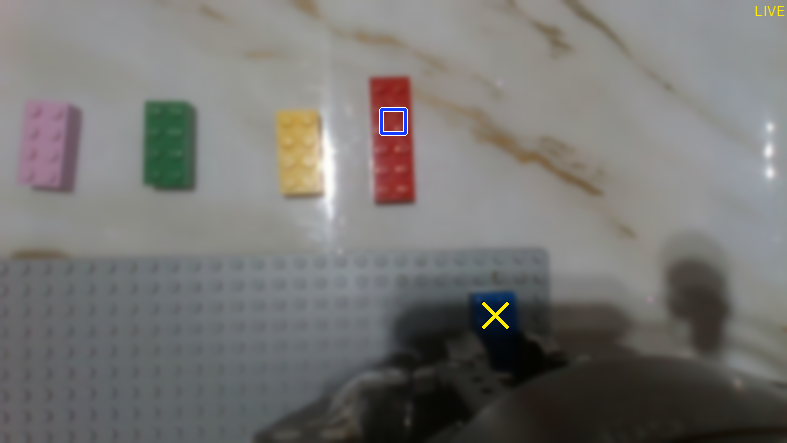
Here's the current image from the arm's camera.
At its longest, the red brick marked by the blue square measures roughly 48 mm.
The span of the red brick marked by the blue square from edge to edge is 16 mm.
